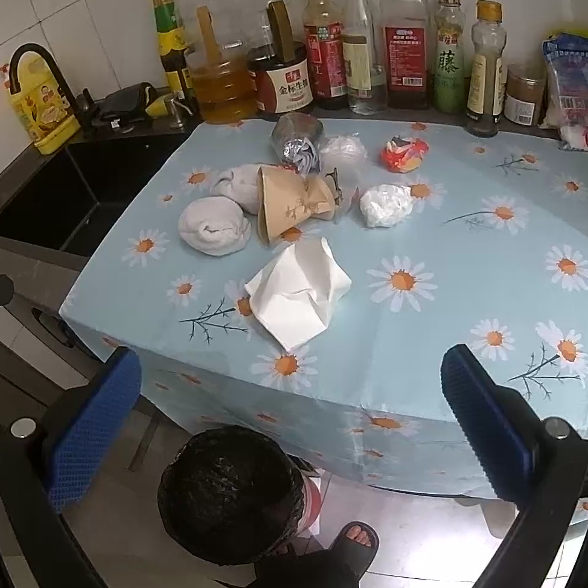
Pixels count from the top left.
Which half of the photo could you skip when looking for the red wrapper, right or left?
left
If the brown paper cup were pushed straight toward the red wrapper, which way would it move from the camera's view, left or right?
right
